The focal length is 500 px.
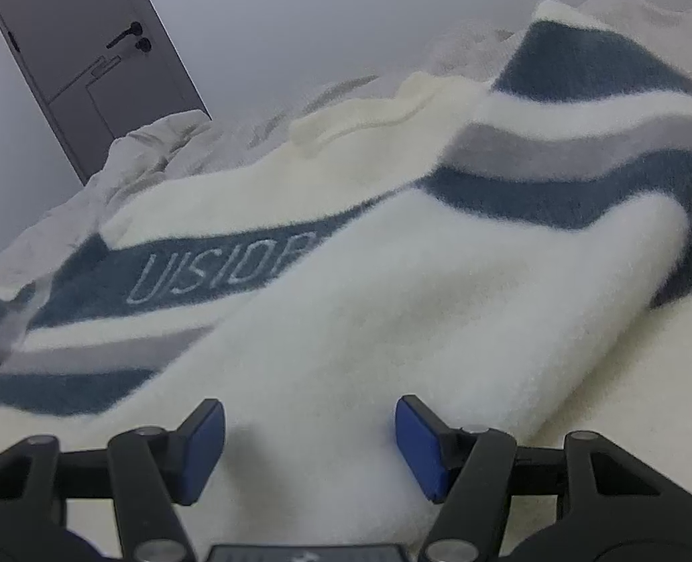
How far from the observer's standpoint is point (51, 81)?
5.588 ft

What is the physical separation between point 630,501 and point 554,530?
1.6 cm

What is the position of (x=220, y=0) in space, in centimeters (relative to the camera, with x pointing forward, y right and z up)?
(113.9, -31.5, 74.0)

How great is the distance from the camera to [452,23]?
93.8cm

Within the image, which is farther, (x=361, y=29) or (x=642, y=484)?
(x=361, y=29)

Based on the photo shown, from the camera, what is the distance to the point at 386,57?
1.05 m

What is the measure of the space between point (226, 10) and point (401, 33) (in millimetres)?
486

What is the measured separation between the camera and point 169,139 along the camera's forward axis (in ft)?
2.48

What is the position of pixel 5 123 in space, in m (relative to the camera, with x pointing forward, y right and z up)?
(1.720, -1.445, 0.699)

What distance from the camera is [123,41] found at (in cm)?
138.9

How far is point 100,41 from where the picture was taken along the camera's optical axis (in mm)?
1429

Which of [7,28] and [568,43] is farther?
[7,28]

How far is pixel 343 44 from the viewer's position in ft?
3.54

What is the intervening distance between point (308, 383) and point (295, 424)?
0.01 metres

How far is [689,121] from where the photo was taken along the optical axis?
0.559 feet

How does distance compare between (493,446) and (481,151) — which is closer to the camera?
(493,446)

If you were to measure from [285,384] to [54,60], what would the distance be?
6.712ft

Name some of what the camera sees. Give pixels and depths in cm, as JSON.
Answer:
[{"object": "grey door", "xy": [78, 31], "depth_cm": 144.1}, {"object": "cream sweater", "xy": [367, 305], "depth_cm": 16.7}]
